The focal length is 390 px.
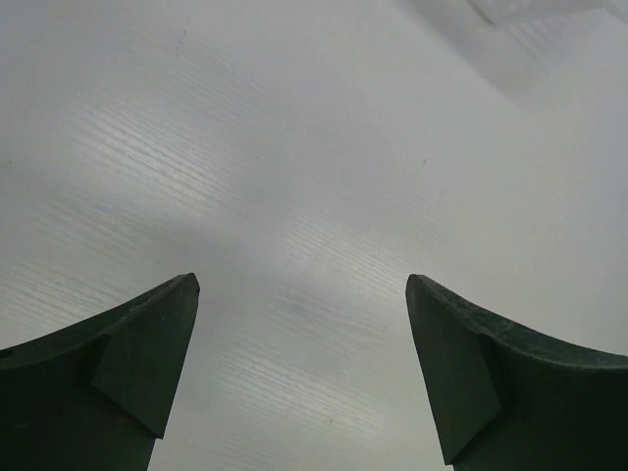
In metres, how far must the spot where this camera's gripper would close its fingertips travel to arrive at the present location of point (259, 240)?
0.114

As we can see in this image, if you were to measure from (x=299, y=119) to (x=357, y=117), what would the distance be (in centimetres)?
4.4

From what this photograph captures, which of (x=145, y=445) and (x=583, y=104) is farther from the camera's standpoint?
(x=583, y=104)

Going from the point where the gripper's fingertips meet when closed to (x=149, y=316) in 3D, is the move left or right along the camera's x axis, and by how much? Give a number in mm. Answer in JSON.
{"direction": "left", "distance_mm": 41}

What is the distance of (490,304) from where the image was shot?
0.325 m

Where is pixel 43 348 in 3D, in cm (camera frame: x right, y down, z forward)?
(-5.6, 2.2, 7.8)

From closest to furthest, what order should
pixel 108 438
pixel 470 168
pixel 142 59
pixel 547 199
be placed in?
1. pixel 108 438
2. pixel 142 59
3. pixel 470 168
4. pixel 547 199

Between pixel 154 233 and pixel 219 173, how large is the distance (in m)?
0.055

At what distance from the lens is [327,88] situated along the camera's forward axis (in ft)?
0.876

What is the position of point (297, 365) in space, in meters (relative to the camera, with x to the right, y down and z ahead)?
(-0.013, 0.088, 0.271)

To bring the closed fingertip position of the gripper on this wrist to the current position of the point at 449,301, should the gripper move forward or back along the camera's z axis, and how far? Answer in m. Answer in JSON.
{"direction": "back", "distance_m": 0.039}

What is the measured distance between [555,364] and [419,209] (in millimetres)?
241

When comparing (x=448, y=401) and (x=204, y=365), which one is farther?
(x=204, y=365)

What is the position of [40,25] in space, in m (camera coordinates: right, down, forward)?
(-0.153, -0.120, 0.211)

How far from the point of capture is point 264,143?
0.836 ft

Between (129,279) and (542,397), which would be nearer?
(542,397)

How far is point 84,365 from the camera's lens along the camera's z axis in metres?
0.078

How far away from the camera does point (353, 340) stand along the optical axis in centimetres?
28.4

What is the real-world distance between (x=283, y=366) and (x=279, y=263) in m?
0.072

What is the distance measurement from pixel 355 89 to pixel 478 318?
0.718 feet

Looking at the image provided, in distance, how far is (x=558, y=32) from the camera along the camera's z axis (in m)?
0.334

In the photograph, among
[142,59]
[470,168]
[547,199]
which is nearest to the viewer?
[142,59]

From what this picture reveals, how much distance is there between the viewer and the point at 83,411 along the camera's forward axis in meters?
0.078

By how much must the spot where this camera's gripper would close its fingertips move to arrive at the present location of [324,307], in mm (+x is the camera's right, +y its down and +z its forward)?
(11, 31, 126)

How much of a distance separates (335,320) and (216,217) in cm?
11.1

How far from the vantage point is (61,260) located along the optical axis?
22.0 centimetres

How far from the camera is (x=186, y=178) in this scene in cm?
24.0
